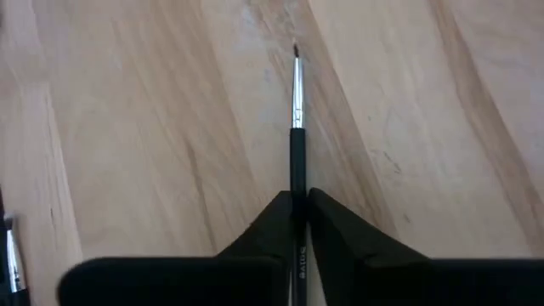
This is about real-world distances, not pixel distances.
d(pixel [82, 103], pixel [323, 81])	107 mm
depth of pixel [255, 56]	113 mm
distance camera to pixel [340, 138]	101 mm
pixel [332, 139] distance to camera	101 mm
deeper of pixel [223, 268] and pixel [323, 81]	Pixel [323, 81]
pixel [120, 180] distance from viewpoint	121 mm
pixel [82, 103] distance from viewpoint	124 mm
